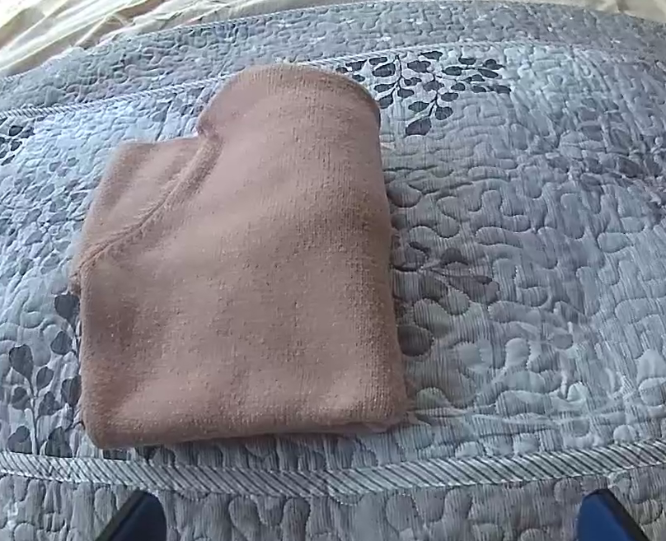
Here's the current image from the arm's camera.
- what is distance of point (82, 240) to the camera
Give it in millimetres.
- Approximately 341 millimetres
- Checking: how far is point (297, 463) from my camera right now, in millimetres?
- Approximately 295 millimetres
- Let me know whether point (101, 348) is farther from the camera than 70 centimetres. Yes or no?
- No
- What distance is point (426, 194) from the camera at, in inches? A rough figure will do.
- Approximately 15 inches
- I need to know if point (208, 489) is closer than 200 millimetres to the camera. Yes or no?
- No
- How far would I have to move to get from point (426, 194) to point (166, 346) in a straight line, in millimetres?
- Approximately 226 millimetres
